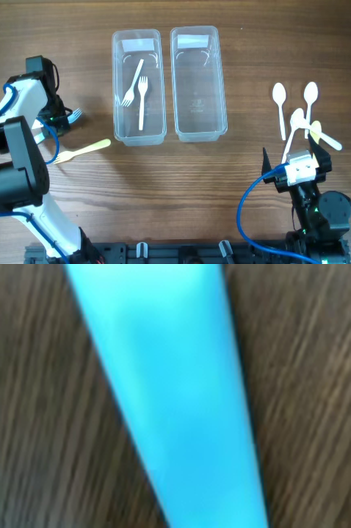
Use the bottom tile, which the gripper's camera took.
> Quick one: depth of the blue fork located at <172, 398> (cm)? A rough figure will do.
8
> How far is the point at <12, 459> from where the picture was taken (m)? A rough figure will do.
0.09
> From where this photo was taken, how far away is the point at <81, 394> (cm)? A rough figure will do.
9
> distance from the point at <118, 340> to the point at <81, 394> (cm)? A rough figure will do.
2
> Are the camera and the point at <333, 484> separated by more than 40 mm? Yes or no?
Yes
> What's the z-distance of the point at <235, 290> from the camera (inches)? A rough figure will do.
3
